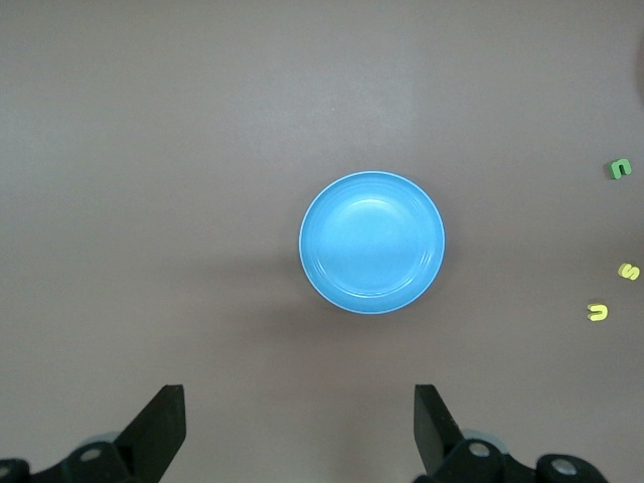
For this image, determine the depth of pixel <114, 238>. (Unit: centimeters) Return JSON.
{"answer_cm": 55.6}
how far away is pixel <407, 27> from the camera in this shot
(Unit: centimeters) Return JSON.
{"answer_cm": 50.2}
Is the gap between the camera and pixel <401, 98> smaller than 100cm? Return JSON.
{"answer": true}
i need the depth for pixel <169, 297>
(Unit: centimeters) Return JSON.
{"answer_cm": 57.0}
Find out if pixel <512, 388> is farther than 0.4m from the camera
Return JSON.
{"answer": true}
